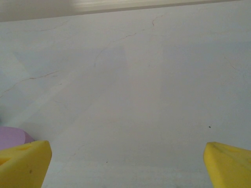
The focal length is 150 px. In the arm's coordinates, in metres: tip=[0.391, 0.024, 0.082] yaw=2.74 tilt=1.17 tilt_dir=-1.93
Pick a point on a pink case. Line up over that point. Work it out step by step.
Pink case: at (11, 136)
Where the gripper would land: (134, 175)
Offset right in the picture ~ -0.127 m
Offset up in the picture ~ 0.033 m
Picture right, in the arm's axes = (cos(yaw), sin(yaw)) = (cos(2.74), sin(2.74)) = (-0.920, 0.391)
Picture up, in the arm's axes = (-sin(yaw), cos(yaw)) = (-0.391, -0.920)
Move = offset right * picture right + offset up * picture up = -0.127 * (-0.920, 0.391) + 0.033 * (-0.391, -0.920) = (0.104, -0.080) m
Goal = tip + move = (0.391, 0.024) + (0.104, -0.080) = (0.495, -0.056) m
Length of the move = sqrt(0.104**2 + (-0.080)**2) = 0.131 m
Lined up to begin with (within 0.02 m)? 0.131 >= 0.02, so no
